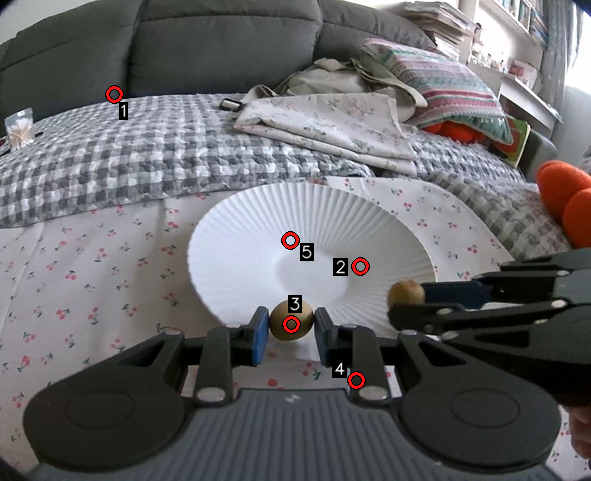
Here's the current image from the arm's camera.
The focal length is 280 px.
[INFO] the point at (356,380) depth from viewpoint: 0.066 meters
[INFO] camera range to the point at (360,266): 0.264 meters
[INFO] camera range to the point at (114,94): 0.606 meters
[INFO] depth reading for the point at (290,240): 0.280 meters
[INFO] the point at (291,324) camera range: 0.143 meters
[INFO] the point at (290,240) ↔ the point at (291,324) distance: 0.145 meters
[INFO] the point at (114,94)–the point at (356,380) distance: 0.922 meters
